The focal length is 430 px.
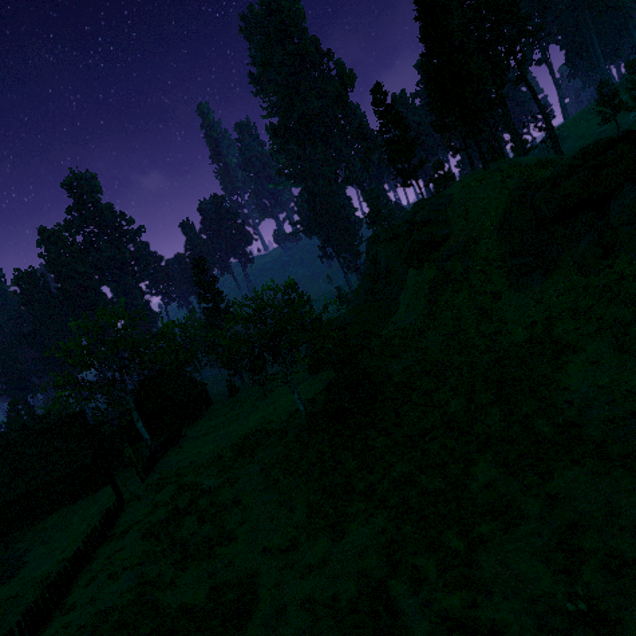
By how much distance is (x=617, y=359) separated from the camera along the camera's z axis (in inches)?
701

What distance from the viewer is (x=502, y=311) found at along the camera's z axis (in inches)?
1034

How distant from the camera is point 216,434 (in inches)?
1726

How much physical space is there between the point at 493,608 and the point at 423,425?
415 inches

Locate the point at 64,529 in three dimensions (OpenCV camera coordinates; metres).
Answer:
(-22.56, 18.86, 37.03)

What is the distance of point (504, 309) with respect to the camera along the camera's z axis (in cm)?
2625

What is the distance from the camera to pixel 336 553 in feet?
55.5

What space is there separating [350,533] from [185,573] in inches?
344

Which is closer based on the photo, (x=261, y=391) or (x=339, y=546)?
(x=339, y=546)

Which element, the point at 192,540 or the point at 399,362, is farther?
the point at 399,362

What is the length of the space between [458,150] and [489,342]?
3059 centimetres

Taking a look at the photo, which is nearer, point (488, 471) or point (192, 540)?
point (488, 471)

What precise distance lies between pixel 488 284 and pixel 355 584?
21.0 meters

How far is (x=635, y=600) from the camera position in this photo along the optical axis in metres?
10.1

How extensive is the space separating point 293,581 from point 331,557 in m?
1.75

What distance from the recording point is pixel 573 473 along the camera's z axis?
14.5m

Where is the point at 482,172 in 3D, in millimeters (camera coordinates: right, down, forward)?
(14021, -12432, 37390)

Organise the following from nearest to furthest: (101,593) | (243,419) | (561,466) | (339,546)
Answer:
(561,466), (339,546), (101,593), (243,419)

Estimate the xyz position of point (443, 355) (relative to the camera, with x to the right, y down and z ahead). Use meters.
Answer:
(8.00, 2.42, 27.55)

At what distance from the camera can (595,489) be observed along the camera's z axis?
44.6 ft

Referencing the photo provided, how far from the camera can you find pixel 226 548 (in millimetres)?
20771

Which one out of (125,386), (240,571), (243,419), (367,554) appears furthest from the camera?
(243,419)

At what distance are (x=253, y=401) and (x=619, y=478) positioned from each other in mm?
44969
